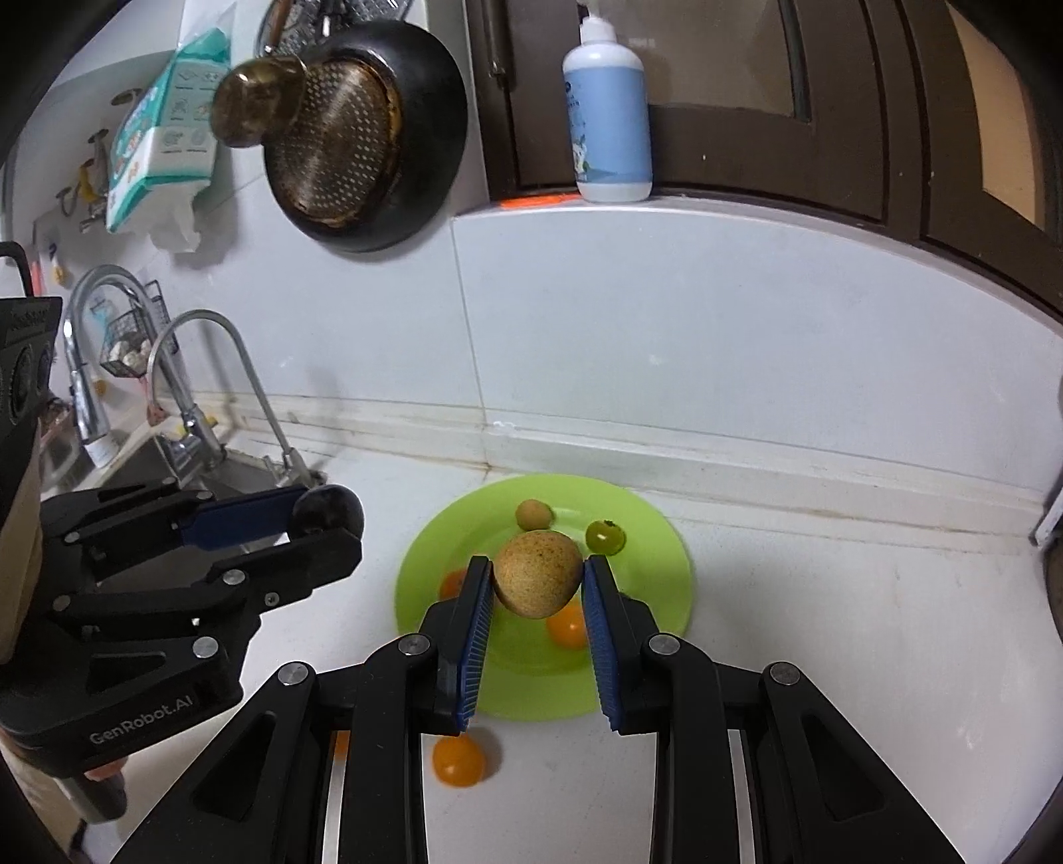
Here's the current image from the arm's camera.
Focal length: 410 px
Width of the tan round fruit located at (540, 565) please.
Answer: From the image, the width of the tan round fruit located at (540, 565) is estimated at 24 mm.
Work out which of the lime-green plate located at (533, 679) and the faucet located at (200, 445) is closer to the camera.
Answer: Between the lime-green plate located at (533, 679) and the faucet located at (200, 445), the lens is nearest to the lime-green plate.
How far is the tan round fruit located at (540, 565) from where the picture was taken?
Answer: From the lens, the tan round fruit located at (540, 565) is about 109 mm away.
